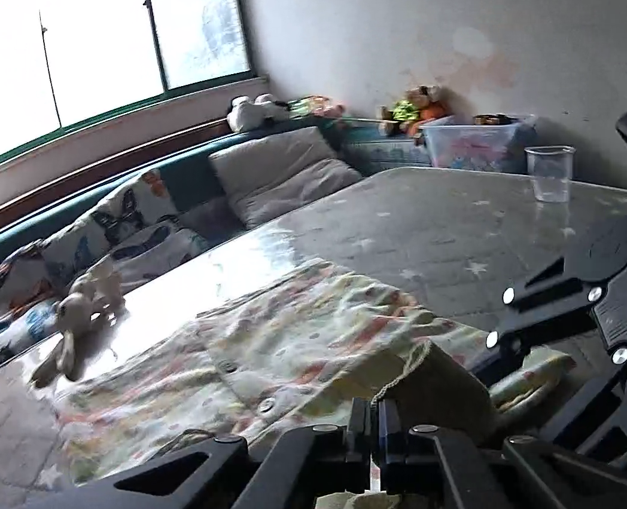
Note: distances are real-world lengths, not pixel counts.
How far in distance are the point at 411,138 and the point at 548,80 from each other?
675 millimetres

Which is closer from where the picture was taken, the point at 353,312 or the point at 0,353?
the point at 353,312

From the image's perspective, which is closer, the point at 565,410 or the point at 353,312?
the point at 565,410

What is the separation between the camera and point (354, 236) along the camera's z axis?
58.2 centimetres

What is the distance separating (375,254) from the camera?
516mm

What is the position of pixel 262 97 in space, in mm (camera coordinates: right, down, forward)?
(-289, -845, 2271)

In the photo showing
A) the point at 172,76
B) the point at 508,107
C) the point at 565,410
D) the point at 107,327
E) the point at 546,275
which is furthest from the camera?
the point at 172,76

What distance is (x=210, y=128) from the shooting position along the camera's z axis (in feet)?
7.639

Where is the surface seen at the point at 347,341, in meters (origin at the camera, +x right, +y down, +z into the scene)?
(0.028, 0.072, 0.361)

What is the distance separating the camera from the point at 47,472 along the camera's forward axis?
27.8cm

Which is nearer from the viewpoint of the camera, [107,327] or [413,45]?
[107,327]

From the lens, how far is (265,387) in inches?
12.70

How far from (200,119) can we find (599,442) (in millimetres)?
2801

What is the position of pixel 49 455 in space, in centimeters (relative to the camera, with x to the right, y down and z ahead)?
(-22.9, 15.8, 29.6)

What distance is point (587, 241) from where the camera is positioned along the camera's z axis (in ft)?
0.641

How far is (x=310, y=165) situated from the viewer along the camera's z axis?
211.3cm

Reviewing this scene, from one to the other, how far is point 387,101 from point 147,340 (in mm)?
2070

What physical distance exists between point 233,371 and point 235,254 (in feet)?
0.937

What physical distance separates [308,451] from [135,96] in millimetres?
2860

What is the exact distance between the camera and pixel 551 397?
0.234m

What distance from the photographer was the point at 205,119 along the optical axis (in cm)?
266.3

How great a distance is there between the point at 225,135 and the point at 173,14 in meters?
1.074

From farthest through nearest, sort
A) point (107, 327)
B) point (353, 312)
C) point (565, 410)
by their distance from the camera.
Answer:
point (107, 327)
point (353, 312)
point (565, 410)
